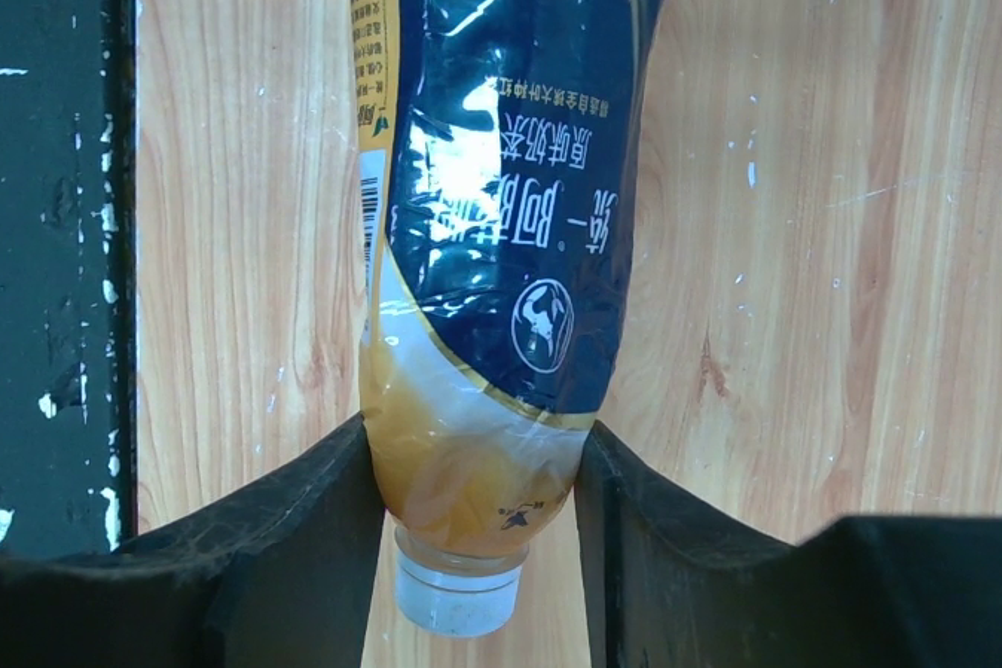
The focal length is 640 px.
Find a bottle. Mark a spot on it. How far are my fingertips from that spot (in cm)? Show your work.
Where the fingertips would meet: at (479, 429), depth ≈ 14.9 cm
Bottle: at (495, 79), depth ≈ 10.8 cm
Ahead = object depth − fingertip depth = 10.8 − 14.9 = -4.1 cm
Right of the fingertips ≈ 0.4 cm
Down from the fingertips ≈ -6.4 cm
Total distance = √(ahead² + right² + down²) = √((-4.1)² + 0.4² + (-6.4)²) = 7.6 cm
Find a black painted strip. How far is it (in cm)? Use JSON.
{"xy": [5, 240], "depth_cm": 20.0}
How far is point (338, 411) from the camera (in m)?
0.222
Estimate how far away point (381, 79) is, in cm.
11.3
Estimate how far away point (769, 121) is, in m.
0.232
